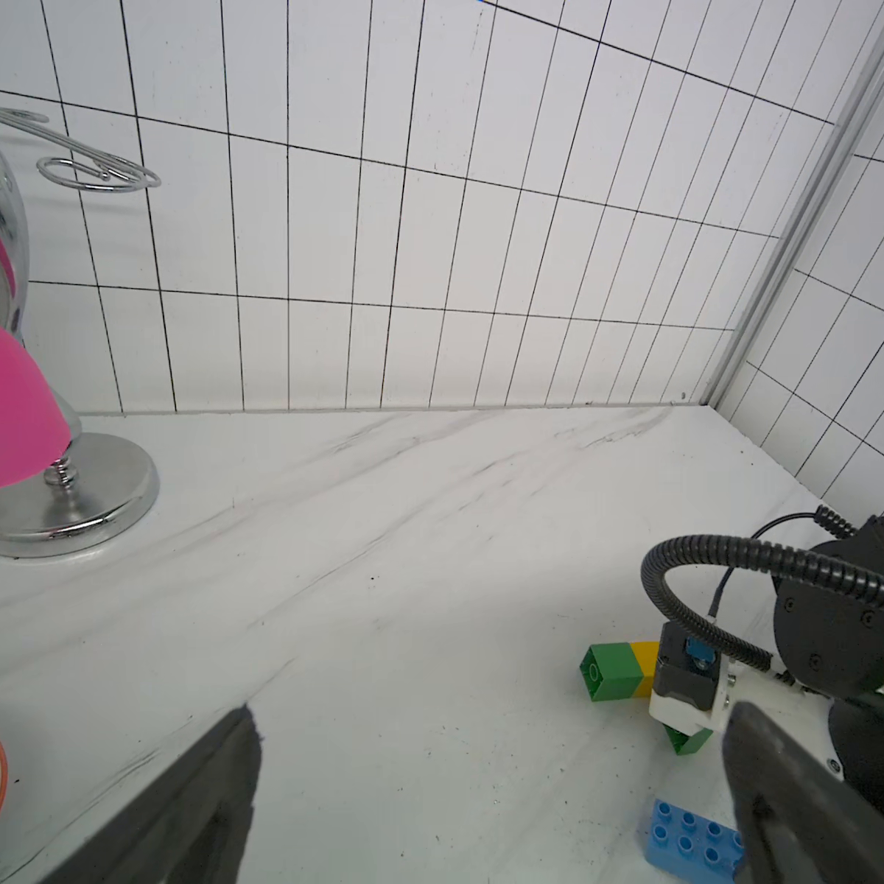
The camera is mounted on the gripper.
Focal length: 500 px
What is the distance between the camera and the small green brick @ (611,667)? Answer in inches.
16.3 in
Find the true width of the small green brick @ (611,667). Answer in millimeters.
48 mm
